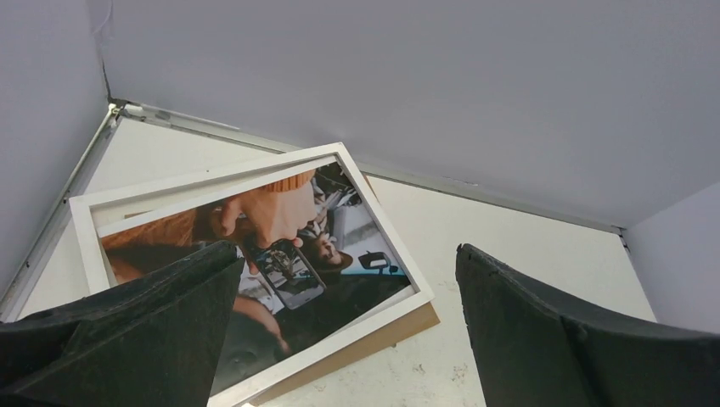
- Can you tell how far the point at (x=472, y=385) is from the camera? (in inches)
- It's roughly 22.3 inches from the lens.
- How far do you reckon the point at (x=472, y=385) is from the point at (x=65, y=314)? (in inches)
- Roughly 23.7 inches in a straight line.
- The point at (x=640, y=321) is how far from the camera? (in inches)
- It's 3.0 inches away.
- From where this photo was taken, how far away is the point at (x=527, y=64)? (in inches)
- Maybe 21.7 inches.
- Can you tell me which is farther away, the point at (x=416, y=275) or the point at (x=65, y=314)?
- The point at (x=416, y=275) is the more distant one.
- Is the point at (x=319, y=154) at less than 10 inches from the camera? True or false?
- false
- Find out if the point at (x=585, y=346) is farther than 1 inch from the camera
True or false?
- true
- Distance, the point at (x=527, y=64) to the point at (x=416, y=275)? (in inches)
- About 14.7 inches, straight-line.
